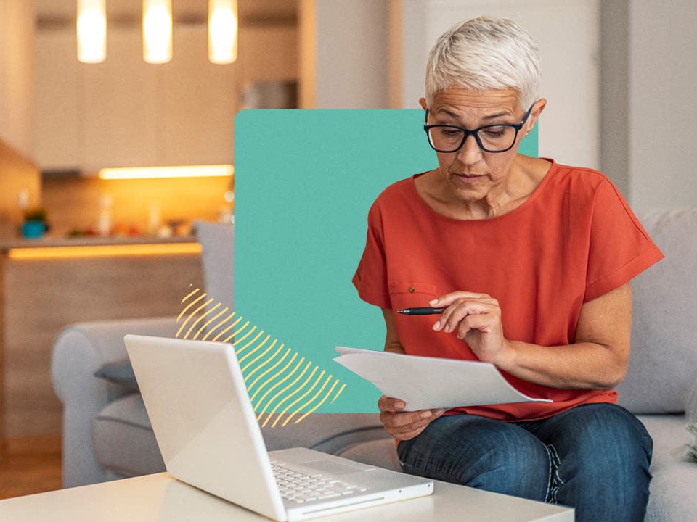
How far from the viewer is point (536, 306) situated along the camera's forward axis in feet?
4.29

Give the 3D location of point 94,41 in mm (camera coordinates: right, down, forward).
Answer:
(-1080, -936, 3586)

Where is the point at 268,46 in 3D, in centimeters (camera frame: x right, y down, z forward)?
(-57, -154, 595)

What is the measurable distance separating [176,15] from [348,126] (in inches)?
185

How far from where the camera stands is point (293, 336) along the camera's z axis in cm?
165

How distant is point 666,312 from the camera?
5.61 feet

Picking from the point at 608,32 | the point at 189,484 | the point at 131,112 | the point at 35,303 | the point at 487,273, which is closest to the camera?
the point at 189,484

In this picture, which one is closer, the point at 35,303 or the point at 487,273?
the point at 487,273

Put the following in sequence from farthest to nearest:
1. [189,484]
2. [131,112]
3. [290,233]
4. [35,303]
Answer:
[131,112] → [35,303] → [290,233] → [189,484]

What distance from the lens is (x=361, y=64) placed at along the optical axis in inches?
142

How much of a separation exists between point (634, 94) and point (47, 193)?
4.61m

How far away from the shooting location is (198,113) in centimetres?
588

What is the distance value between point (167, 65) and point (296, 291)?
4.63m

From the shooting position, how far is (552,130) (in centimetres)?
297

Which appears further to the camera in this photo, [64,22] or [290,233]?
[64,22]

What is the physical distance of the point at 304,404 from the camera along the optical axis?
1646 millimetres

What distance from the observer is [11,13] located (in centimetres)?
466

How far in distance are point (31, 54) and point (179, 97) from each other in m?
1.00

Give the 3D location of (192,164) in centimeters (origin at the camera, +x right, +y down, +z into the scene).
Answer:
(-110, -68, 588)

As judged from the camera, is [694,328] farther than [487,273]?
Yes

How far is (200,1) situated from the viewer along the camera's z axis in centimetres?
581

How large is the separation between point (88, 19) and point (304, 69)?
1.67 m

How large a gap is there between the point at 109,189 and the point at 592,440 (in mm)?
5520
